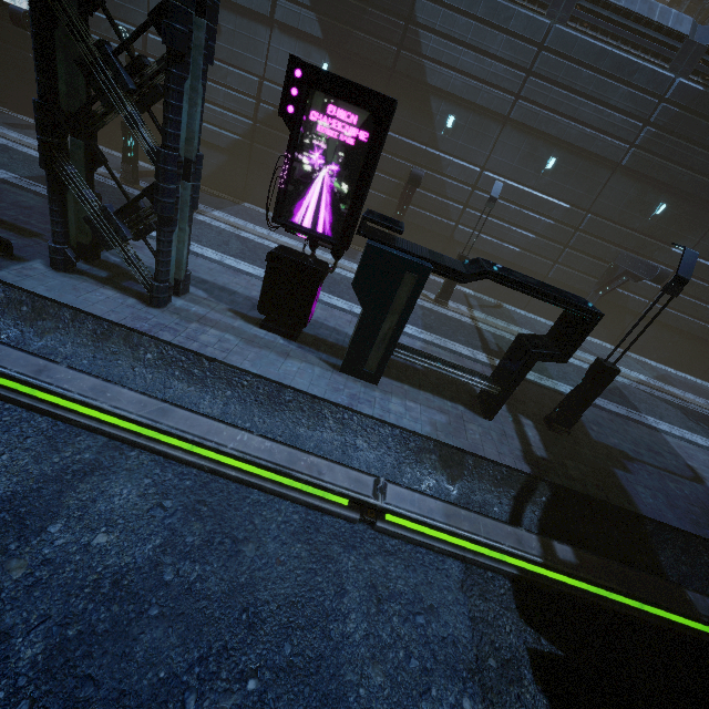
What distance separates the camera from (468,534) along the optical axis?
696cm

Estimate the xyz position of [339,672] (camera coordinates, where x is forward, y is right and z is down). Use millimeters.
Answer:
(5113, -216, 4594)

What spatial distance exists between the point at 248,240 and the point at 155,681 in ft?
47.4

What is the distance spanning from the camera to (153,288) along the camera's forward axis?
28.7 ft

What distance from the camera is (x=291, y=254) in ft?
29.5

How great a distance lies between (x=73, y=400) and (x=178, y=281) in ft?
13.5

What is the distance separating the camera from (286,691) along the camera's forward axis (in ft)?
15.6

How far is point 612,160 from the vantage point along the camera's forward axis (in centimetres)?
1730

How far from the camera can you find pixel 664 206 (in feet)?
59.0

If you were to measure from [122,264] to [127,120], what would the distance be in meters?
4.41

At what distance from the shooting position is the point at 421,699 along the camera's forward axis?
518 cm

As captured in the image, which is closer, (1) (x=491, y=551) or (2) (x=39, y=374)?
(2) (x=39, y=374)

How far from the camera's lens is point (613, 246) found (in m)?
19.2

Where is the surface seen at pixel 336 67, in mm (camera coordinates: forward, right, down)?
(17172, -885, -13925)

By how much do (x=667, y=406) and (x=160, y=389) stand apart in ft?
66.4

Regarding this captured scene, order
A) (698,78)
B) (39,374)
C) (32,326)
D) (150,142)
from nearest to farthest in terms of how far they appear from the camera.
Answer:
1. (39,374)
2. (150,142)
3. (32,326)
4. (698,78)

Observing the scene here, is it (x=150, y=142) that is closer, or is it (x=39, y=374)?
(x=39, y=374)

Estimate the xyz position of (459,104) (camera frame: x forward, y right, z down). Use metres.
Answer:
(17.22, 5.08, -12.13)

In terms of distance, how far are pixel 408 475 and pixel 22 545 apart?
22.4ft

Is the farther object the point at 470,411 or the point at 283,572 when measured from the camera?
the point at 470,411

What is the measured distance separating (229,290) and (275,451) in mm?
6148

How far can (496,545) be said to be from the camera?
22.9 ft

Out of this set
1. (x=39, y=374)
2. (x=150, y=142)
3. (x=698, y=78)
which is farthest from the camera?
(x=698, y=78)
